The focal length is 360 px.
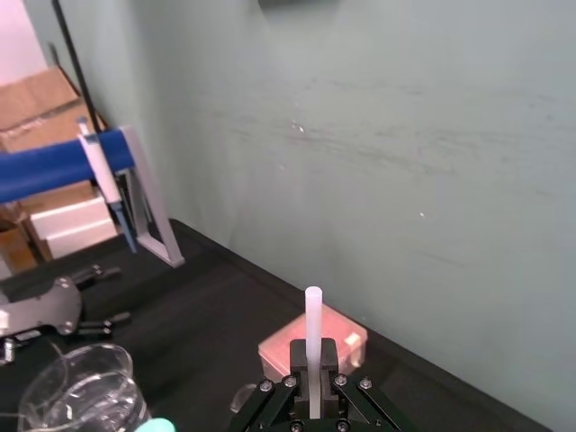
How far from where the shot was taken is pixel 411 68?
61.1 cm

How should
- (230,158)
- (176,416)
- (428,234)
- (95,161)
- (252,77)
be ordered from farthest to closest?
(230,158) > (252,77) > (428,234) > (95,161) > (176,416)

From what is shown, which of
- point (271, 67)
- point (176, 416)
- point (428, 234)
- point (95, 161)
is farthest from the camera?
point (271, 67)

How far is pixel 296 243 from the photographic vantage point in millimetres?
1052

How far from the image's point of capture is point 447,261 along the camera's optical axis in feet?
2.33

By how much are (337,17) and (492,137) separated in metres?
0.36

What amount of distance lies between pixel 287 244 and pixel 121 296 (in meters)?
0.54

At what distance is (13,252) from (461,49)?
224.3 centimetres

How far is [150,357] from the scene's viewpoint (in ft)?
1.67

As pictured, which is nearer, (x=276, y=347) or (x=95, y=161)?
(x=276, y=347)

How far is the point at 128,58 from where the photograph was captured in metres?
1.37

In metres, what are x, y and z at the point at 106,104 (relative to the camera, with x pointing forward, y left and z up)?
(1.722, 0.905, 0.573)

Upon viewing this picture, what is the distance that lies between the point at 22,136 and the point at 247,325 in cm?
151.4

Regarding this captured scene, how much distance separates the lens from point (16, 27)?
2.08 m

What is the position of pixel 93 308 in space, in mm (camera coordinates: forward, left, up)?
(619, 349, -153)

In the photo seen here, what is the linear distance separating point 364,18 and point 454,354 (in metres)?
0.72

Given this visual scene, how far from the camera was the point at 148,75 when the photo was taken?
4.259 ft

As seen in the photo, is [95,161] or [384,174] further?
[384,174]

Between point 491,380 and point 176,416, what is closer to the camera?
point 176,416

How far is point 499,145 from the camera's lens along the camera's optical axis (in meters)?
0.56

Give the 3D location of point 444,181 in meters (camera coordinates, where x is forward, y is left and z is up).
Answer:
(0.648, -0.280, 0.074)

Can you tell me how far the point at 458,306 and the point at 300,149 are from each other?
1.658 feet

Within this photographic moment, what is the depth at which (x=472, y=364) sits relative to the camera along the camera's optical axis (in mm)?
766
